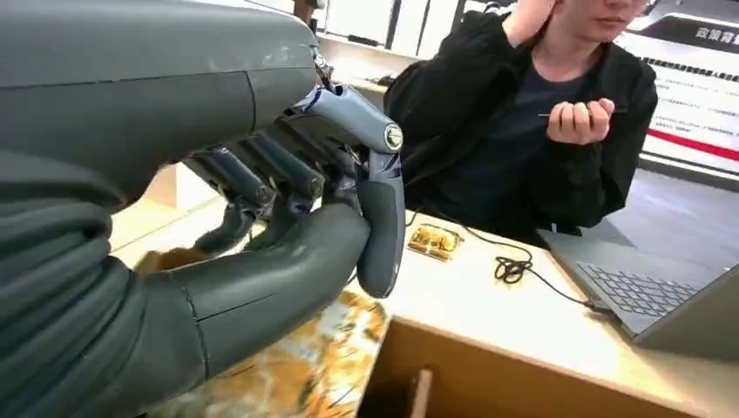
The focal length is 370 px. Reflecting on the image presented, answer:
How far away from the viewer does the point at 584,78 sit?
65.9 centimetres

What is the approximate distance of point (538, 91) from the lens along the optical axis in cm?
67.7

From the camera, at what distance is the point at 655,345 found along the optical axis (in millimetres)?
341

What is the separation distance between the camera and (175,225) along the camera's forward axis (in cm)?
39.2

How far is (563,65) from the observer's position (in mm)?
653

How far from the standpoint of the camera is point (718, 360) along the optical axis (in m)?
0.346

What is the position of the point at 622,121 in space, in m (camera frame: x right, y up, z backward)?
(0.428, 0.154, -0.640)

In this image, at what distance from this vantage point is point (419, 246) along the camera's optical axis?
0.443 meters

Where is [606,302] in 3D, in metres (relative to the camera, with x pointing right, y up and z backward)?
(0.241, -0.096, -0.386)

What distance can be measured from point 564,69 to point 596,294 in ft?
1.433

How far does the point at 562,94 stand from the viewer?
66.8 cm
